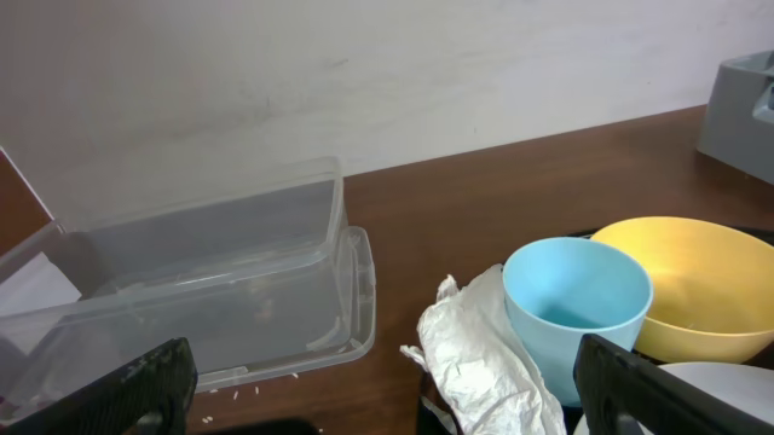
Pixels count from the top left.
Input: Which sideways error, right or left from the camera's view, does the light-blue cup near (578, 288) have when the gripper is the reference?
Output: Right.
Input: For a narrow frame that holds only half the photo, left or right, which half should go in so the light-blue cup near (578, 288) is excluded?
Output: Left.
